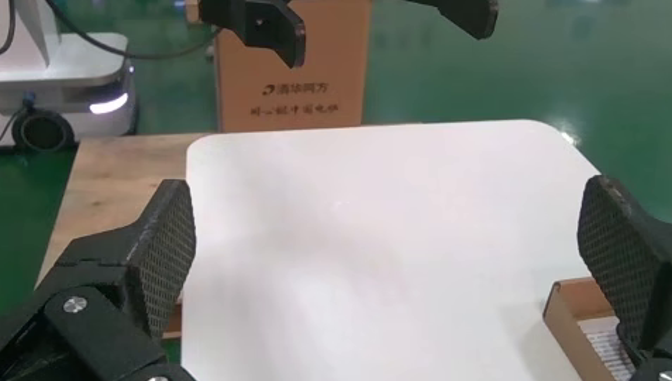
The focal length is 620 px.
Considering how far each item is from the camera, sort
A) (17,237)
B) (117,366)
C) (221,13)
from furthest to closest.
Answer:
(17,237)
(221,13)
(117,366)

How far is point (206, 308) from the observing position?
0.637 m

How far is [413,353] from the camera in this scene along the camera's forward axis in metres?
0.588

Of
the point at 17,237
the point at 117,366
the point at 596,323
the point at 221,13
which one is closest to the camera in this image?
the point at 117,366

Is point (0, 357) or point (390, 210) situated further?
point (390, 210)

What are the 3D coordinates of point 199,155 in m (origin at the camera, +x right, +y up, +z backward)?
(-0.191, 0.049, -0.866)

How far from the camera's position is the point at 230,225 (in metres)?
0.746

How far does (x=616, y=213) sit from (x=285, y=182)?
0.694m

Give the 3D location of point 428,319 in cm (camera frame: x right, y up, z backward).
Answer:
(9.4, -12.9, -62.1)

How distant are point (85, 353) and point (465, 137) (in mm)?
840

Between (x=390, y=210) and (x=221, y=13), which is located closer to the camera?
(x=221, y=13)

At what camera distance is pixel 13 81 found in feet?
6.563

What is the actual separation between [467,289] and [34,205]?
165.3 centimetres

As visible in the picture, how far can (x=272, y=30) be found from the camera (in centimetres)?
28.5

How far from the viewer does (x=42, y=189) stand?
1.977 m

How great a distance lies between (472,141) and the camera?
883 mm

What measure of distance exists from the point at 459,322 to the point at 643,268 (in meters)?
0.518

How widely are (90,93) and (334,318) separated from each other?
181.1cm

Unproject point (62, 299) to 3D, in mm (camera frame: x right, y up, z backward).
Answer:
(-45, -18, -102)

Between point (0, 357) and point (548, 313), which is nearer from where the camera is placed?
point (0, 357)

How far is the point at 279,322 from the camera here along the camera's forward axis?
0.622 meters

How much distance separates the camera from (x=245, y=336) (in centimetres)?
60.7

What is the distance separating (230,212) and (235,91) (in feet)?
2.997
